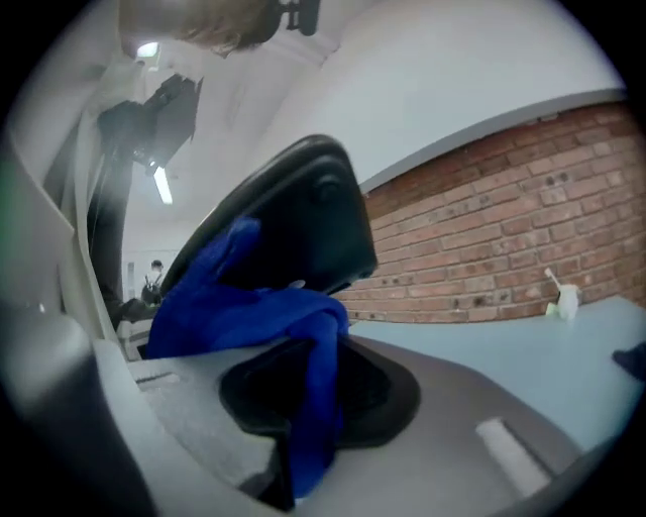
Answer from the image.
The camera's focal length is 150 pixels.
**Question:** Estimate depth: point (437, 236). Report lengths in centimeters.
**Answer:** About 54.1 centimeters.

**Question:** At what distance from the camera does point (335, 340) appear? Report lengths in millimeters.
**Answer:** About 98 millimeters.

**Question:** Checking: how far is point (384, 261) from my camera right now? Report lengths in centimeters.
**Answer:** About 73.1 centimeters.

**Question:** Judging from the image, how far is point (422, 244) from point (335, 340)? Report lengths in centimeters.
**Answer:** About 65.2 centimeters.

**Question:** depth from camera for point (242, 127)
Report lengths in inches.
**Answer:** About 50.8 inches.

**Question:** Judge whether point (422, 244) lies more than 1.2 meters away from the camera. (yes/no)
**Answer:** No.

